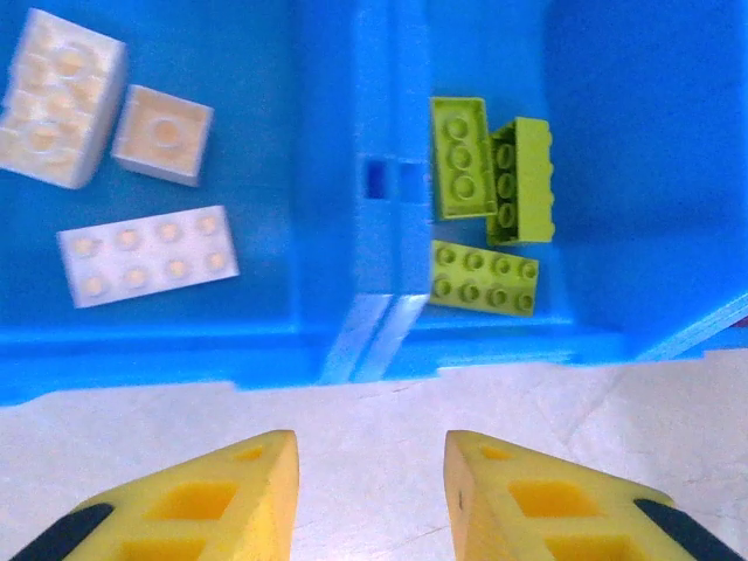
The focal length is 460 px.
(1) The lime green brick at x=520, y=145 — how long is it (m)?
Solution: Around 0.063 m
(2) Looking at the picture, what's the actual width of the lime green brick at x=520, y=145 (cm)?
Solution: Around 2.8 cm
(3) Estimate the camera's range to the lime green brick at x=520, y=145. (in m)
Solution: Around 0.231 m
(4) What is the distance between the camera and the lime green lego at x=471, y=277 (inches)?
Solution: Around 9.2 in
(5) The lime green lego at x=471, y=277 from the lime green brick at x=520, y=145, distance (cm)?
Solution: Around 7.1 cm
